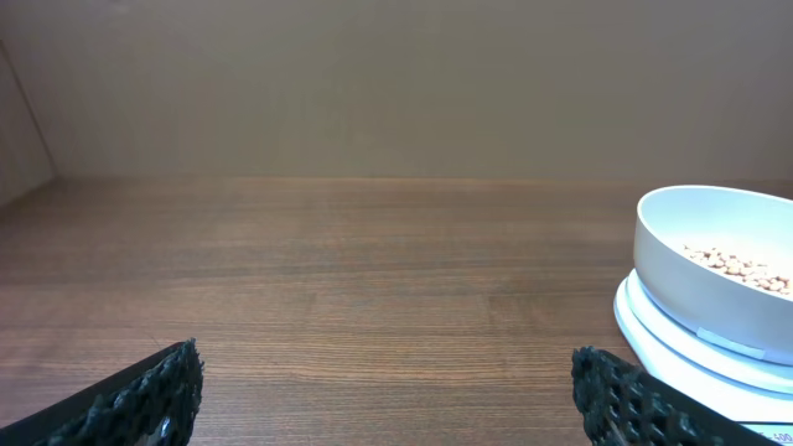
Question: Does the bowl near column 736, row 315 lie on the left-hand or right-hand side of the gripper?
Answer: Pretty sure it's right.

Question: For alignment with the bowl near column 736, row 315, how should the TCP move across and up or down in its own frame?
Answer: In the gripper frame, pointing the fingers straight at the bowl near column 736, row 315 calls for a shift of 20.8 cm right and 8.6 cm down.

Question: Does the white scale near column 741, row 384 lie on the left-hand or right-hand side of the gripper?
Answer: Pretty sure it's right.

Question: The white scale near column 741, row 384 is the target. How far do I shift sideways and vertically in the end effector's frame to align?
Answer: Move the gripper 22.7 cm right and 13.9 cm down.

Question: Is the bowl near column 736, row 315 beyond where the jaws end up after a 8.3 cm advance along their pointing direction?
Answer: yes

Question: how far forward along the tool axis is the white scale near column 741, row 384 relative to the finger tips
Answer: 12.0 cm along the approach axis.

